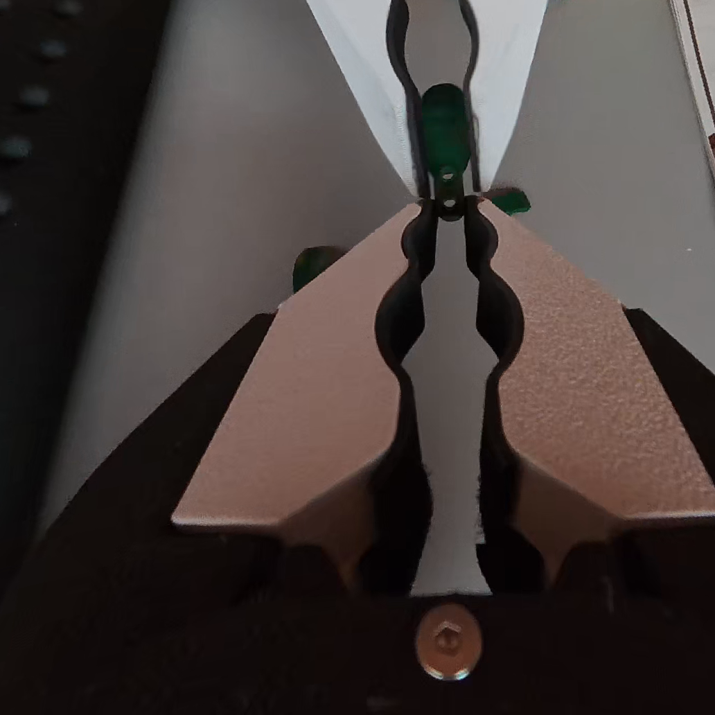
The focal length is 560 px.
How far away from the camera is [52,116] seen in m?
0.195

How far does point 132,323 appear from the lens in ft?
0.655

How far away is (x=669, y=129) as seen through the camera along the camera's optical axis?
0.729ft

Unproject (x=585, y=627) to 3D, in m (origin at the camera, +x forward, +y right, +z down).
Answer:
(0.054, 0.021, 0.024)

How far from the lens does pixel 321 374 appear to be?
88 millimetres

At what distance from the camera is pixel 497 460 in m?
0.074

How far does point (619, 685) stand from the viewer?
0.050m

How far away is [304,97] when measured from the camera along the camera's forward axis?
8.84 inches

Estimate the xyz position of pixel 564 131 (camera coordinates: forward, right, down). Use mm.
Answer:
(221, 92, -102)

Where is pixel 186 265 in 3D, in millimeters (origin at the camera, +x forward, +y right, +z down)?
(205, -57, -36)

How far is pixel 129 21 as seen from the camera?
0.213 m

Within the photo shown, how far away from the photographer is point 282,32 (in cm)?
23.4
